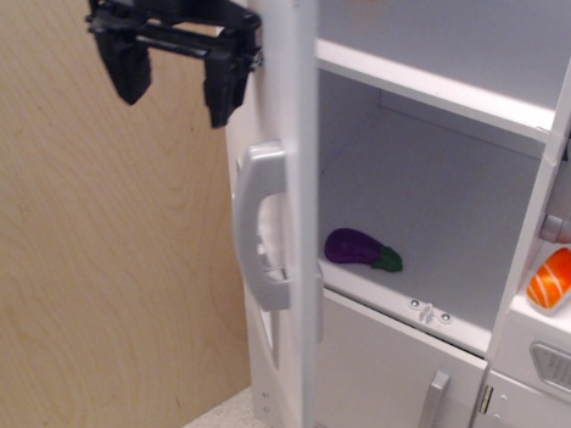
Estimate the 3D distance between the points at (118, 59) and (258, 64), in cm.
7.9
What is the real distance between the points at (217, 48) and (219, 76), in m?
0.01
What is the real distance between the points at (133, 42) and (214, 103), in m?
0.06
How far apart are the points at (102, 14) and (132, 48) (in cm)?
2.4
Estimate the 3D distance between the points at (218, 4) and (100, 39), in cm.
7.0
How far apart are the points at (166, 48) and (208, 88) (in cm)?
3.3
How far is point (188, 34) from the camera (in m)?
0.40
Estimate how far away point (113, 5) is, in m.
0.40
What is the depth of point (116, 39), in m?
0.40
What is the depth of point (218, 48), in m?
0.38
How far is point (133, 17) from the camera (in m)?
0.41
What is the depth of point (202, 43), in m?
0.39
